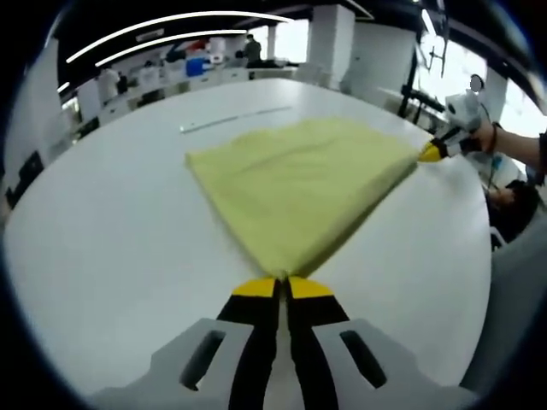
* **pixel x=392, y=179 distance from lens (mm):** 228
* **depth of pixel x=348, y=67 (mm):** 3142
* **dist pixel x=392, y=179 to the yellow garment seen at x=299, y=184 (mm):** 146
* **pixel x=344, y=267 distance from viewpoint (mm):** 135
